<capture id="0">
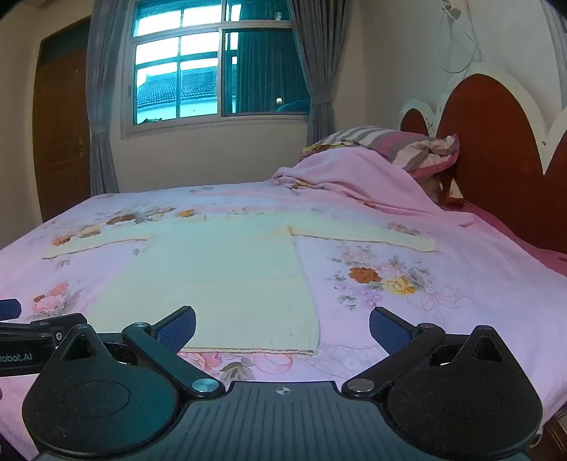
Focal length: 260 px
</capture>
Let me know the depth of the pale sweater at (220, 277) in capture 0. 18 inches.
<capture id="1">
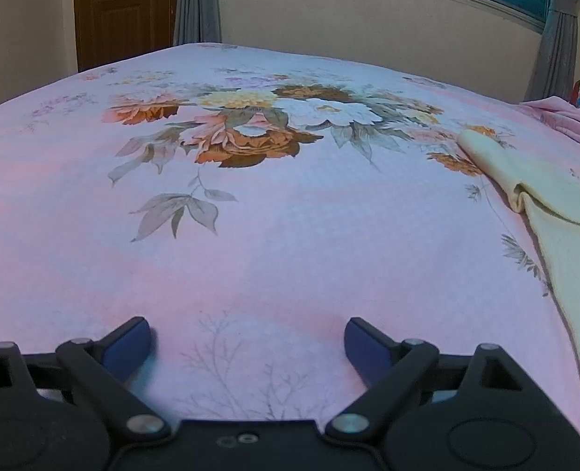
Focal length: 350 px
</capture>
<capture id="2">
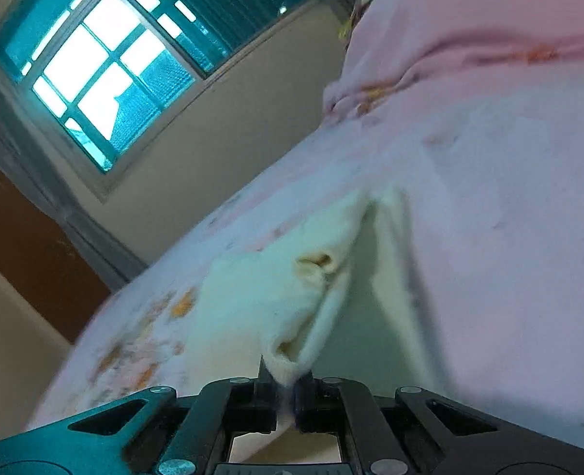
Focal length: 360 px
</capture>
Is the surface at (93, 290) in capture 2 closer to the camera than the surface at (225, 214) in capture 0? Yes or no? No.
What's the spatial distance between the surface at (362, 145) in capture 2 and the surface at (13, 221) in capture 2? 94 inches.
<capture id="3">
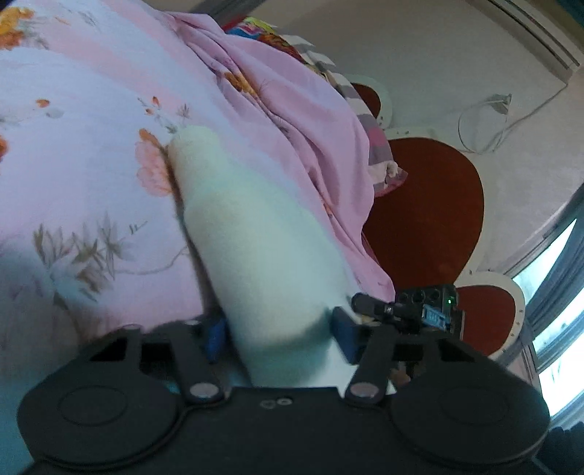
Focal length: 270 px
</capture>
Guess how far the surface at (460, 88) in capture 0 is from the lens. 31 inches.
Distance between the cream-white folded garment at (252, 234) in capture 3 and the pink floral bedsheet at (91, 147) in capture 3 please 4 inches.
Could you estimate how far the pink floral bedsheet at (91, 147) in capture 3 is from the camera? 4 inches.
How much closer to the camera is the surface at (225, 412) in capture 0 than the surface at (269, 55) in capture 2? 59 inches.
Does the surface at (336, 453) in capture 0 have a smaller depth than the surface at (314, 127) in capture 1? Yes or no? Yes.
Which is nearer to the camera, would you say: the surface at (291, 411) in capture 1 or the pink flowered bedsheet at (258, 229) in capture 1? The surface at (291, 411) in capture 1.
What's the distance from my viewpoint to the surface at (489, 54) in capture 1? 52 inches.
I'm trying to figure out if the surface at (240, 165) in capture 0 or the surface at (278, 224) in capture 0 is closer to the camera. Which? The surface at (278, 224) in capture 0.
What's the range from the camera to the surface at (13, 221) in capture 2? 74 inches.
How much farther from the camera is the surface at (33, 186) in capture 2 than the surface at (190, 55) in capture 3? 48 inches.
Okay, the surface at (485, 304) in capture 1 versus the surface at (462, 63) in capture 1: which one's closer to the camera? The surface at (485, 304) in capture 1.
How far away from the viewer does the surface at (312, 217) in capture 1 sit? 8 inches.
